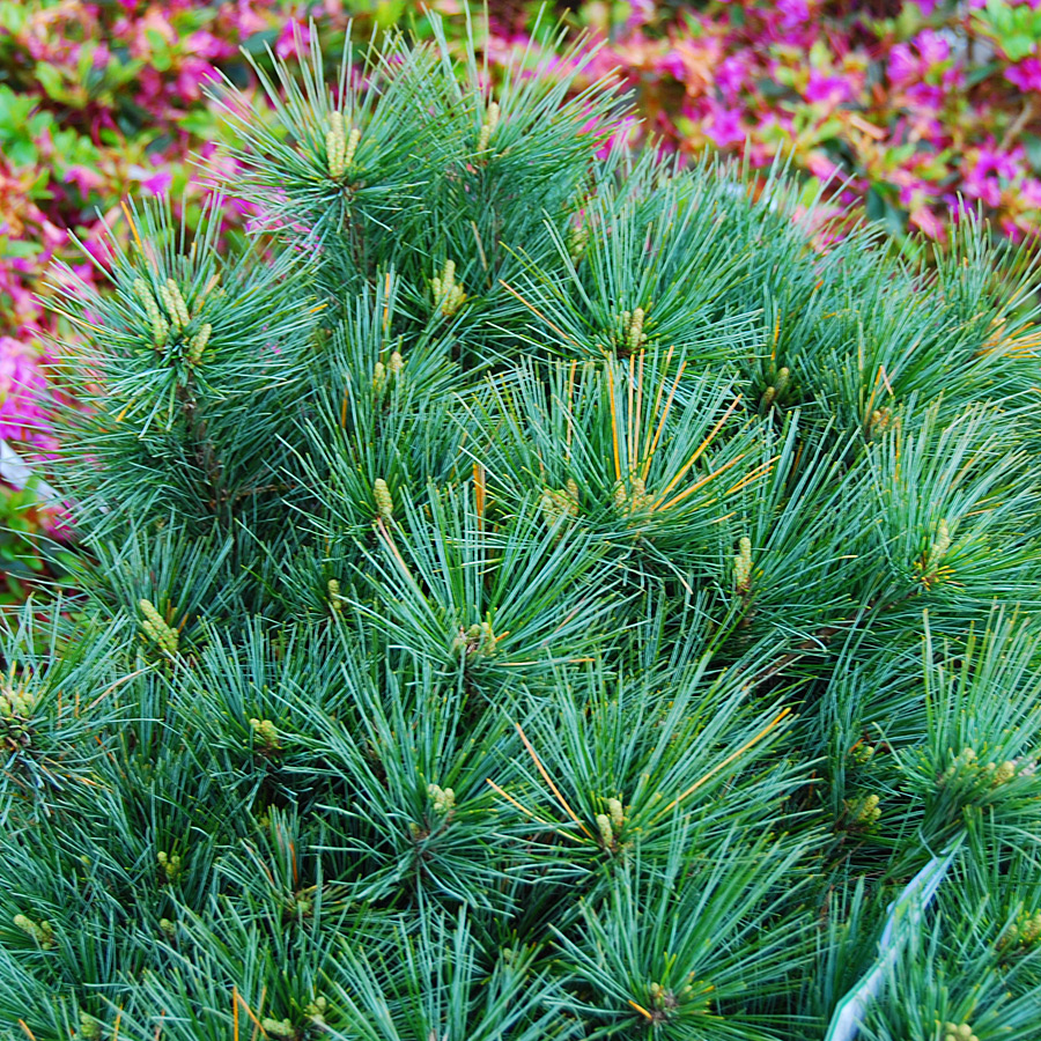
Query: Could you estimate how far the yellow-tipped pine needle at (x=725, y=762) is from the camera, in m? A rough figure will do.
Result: Looks like 0.66 m.
